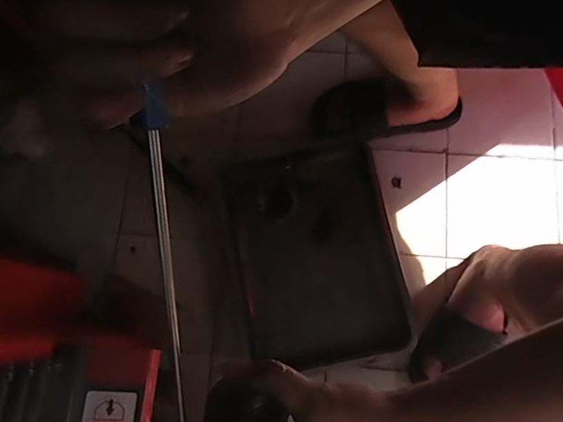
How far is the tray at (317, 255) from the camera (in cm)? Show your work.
Opposite edges: (293, 152), (337, 362)
True size ≈ 38.0 cm
Size in pixels = sqrt((337 - 293)^2 + (362 - 152)^2) = 215 px
Focal length ≈ 470 px
Depth = focal length * true size / size in pixels = 470 * 38.0 / 215 = 83.1 cm
